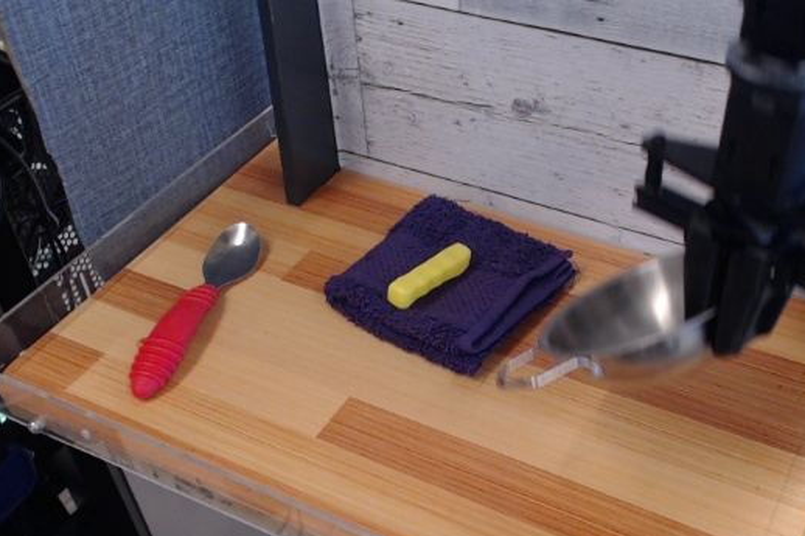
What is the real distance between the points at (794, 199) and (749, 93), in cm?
4.0
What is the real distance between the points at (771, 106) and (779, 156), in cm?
1.6
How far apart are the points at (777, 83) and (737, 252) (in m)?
0.072
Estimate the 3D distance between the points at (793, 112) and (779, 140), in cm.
1.1
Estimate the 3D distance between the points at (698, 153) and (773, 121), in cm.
4.7
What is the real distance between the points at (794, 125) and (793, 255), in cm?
4.9
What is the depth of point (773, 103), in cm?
29.8
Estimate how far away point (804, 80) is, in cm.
28.7
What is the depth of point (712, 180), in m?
0.331
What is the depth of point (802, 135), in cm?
30.0
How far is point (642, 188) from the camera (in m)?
0.365
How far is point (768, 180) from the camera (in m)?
0.312
